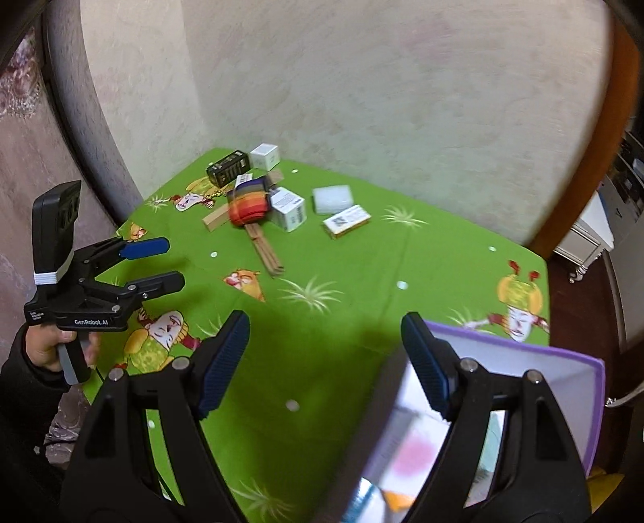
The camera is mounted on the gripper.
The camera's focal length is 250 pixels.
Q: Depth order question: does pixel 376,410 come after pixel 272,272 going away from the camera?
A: No.
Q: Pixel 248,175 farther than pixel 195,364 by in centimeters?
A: That's about 36.0 centimetres.
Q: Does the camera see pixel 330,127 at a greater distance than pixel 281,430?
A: Yes.
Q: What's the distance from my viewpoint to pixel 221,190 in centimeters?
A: Depth: 43.5 centimetres.
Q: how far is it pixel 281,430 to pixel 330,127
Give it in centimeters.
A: roughly 45.0 centimetres
